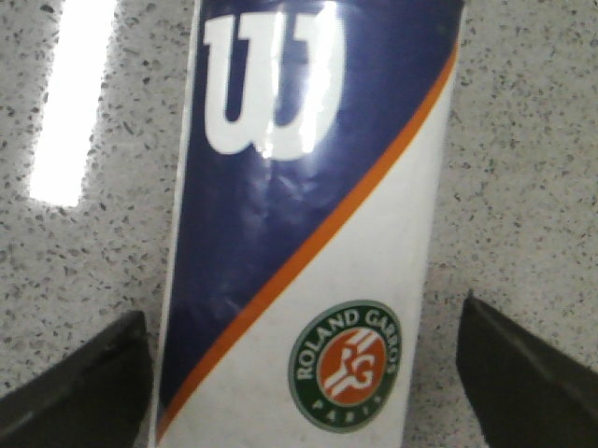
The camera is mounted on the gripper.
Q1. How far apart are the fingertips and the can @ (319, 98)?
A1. Approx. 6.2 centimeters.

